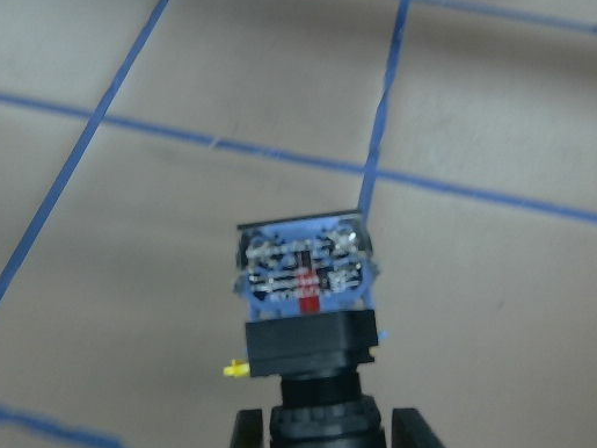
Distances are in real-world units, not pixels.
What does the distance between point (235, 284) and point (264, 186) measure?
0.994ft

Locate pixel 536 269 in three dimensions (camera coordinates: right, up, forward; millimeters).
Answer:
(176, -34, 402)

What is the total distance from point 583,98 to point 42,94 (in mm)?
491

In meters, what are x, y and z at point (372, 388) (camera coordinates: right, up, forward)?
(0.048, -0.107, 0.347)

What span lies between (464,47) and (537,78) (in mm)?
75

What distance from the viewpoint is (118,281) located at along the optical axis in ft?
1.249

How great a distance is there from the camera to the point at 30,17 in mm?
534

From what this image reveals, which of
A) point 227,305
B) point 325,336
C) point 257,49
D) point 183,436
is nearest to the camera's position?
point 325,336

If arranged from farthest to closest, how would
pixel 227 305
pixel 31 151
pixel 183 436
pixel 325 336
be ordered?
pixel 31 151 → pixel 227 305 → pixel 183 436 → pixel 325 336

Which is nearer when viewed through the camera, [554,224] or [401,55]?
[554,224]

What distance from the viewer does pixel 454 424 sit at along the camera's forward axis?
337mm

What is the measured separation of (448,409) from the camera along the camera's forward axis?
13.46 inches

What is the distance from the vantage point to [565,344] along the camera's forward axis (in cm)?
37.1

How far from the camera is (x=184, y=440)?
32.3cm

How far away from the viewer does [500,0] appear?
581mm

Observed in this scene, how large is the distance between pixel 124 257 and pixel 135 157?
0.095 m

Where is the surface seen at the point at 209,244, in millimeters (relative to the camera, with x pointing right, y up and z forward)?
(-67, -15, 401)

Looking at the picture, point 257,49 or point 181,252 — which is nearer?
point 181,252

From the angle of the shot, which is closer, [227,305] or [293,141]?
[227,305]

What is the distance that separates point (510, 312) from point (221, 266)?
20.9 centimetres

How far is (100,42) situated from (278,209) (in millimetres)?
257

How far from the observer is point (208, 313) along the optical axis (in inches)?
14.56

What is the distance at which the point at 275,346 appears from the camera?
0.128 m
